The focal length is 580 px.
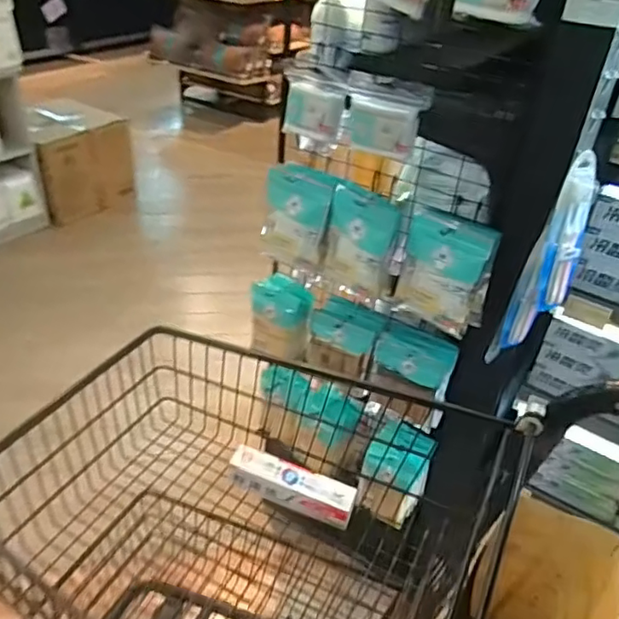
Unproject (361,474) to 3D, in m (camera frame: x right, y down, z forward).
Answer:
(0.126, 0.395, 1.391)

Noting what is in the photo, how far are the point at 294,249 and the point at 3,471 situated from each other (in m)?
0.578

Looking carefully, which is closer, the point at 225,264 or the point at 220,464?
the point at 220,464

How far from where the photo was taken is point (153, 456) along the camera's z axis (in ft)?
2.892

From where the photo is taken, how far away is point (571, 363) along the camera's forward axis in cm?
98.4

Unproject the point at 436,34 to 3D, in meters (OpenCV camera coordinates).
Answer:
(0.214, -0.462, 0.976)

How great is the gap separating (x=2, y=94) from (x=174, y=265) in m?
1.014

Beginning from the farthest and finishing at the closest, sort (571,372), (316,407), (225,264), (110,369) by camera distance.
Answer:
1. (225,264)
2. (316,407)
3. (571,372)
4. (110,369)

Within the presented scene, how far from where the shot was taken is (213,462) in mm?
886

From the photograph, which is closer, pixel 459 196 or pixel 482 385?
pixel 459 196

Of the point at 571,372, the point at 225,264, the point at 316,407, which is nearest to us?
the point at 571,372

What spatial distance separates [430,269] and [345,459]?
67.4 centimetres

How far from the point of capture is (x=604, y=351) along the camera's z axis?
37.01 inches

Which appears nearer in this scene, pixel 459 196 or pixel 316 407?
pixel 459 196

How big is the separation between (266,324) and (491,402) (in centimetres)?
45.7

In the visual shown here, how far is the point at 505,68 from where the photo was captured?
79.9 centimetres

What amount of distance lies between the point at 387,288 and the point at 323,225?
0.514 ft

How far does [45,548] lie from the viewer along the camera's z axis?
2.429 ft

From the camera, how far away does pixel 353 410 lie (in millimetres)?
1337

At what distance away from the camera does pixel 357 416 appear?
4.434ft

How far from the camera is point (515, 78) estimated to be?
796 mm

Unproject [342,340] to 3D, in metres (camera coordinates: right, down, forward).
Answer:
(0.061, 0.058, 1.078)

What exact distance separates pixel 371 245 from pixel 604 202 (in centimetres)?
34.4
